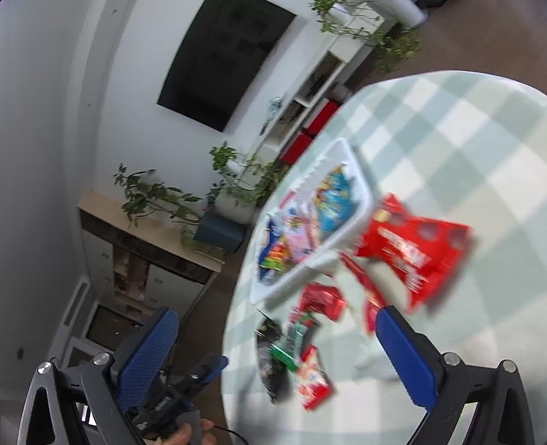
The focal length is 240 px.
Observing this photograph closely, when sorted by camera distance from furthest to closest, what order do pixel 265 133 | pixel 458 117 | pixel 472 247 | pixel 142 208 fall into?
pixel 142 208 > pixel 265 133 > pixel 458 117 > pixel 472 247

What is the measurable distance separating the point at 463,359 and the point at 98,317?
6309 mm

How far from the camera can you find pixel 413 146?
0.796 ft

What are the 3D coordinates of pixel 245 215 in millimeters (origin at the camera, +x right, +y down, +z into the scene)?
(-287, -76, 2475)

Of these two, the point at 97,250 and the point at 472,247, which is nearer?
the point at 472,247

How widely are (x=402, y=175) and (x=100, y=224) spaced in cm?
371.3

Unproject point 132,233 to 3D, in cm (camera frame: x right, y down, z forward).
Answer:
(-187.7, 12.2, 282.0)

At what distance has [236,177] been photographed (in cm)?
228.6

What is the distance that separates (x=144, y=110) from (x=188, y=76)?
0.628 metres

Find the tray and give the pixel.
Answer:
[357, 198]

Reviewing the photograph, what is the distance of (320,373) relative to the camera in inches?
8.10

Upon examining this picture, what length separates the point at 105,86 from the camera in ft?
5.978

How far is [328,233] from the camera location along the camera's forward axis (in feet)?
0.998

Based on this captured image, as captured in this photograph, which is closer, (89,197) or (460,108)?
(460,108)

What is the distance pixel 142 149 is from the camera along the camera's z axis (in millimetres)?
2362

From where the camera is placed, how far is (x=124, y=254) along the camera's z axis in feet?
10.910

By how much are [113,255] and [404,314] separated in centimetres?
420.7

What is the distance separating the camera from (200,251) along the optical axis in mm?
3154

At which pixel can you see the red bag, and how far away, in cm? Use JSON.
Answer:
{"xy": [412, 249], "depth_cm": 15.0}
